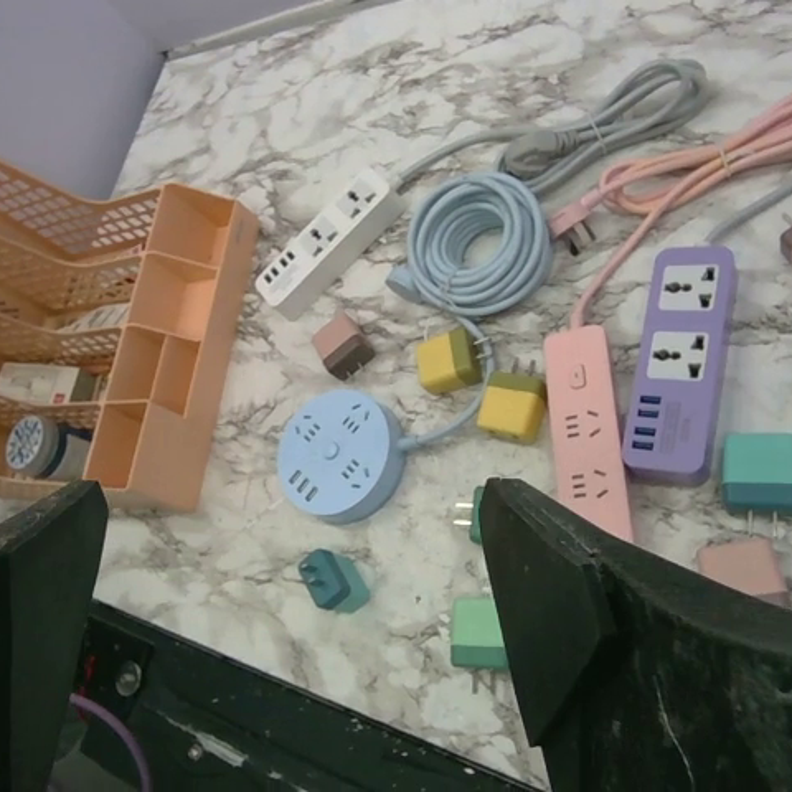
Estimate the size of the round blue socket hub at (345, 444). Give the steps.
Real size: about 10.5 cm
Endpoints: (316, 515), (366, 395)
Size in the image = sqrt((366 - 316)^2 + (515 - 395)^2) = 130 px
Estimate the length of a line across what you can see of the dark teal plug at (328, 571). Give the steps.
Real size: about 5.2 cm
Endpoints: (318, 550), (348, 610)
Size in the image = sqrt((348 - 318)^2 + (610 - 550)^2) = 67 px
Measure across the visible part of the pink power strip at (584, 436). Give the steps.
Real size: about 4.1 cm
Endpoints: (554, 441), (617, 432)
Size in the image = sqrt((617 - 554)^2 + (441 - 432)^2) = 64 px
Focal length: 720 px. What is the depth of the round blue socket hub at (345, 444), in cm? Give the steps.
Distance from the camera = focal length * real size / size in the image = 720 * 10.5 / 130 = 58.2 cm
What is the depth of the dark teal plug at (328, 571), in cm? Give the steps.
Distance from the camera = focal length * real size / size in the image = 720 * 5.2 / 67 = 55.9 cm
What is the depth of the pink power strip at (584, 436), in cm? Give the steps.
Distance from the camera = focal length * real size / size in the image = 720 * 4.1 / 64 = 46.1 cm
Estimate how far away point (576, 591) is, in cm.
9.5
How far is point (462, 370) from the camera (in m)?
0.55
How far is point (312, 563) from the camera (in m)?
0.54
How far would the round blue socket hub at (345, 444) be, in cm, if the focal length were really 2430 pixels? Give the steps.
Distance from the camera = focal length * real size / size in the image = 2430 * 10.5 / 130 = 196.3 cm
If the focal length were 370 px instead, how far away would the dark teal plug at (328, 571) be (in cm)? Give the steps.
Distance from the camera = focal length * real size / size in the image = 370 * 5.2 / 67 = 28.7 cm
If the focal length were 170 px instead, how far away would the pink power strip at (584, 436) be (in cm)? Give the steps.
Distance from the camera = focal length * real size / size in the image = 170 * 4.1 / 64 = 10.9 cm
